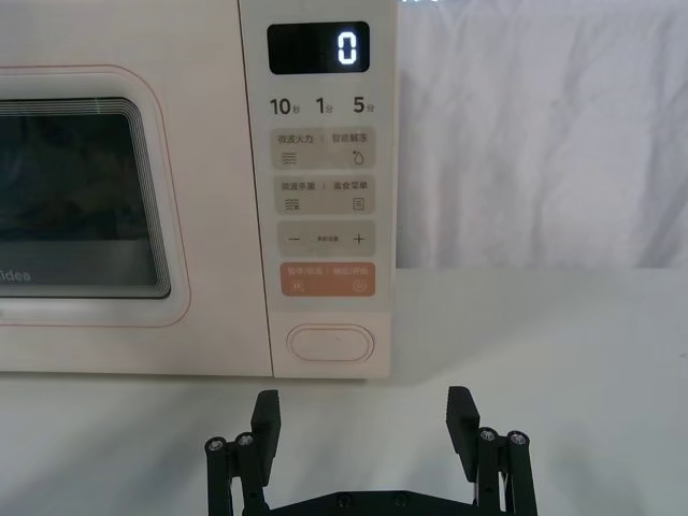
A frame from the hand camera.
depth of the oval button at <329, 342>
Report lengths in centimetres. 28.0 cm
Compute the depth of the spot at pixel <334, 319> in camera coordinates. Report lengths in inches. 10.8 in
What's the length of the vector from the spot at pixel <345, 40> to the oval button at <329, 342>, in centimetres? 17.9 cm
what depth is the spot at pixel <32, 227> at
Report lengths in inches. 10.7 in
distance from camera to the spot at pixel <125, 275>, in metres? 0.280 m
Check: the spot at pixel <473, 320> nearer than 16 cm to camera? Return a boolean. false
